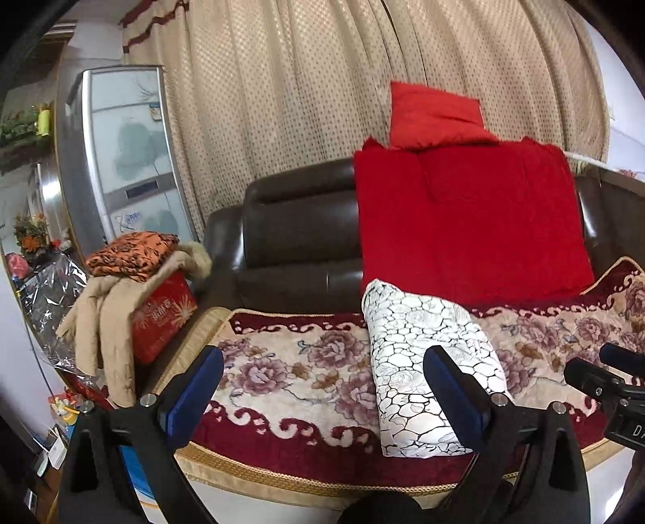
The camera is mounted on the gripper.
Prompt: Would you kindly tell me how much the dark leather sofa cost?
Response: I'm sorry, but the price of the sofa can't be told from a photo.

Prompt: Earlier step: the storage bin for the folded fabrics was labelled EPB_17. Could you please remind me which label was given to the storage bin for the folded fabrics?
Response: The storage bin for the folded fabrics was labelled EPB_17.

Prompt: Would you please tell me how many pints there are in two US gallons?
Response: There are 16 US pints in two US gallons.

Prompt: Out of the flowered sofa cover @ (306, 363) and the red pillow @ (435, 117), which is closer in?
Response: The flowered sofa cover is nearer the lens.

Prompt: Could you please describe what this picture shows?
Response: It shows a dark leather sofa with a floral cover, a red cloth and pillows, in front of beige patterned curtains, with black gripper parts in the foreground.

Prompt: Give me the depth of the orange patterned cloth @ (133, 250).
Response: 557 mm, roughly.

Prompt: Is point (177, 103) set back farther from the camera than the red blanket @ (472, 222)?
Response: Yes.

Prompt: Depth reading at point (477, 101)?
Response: Around 716 mm.

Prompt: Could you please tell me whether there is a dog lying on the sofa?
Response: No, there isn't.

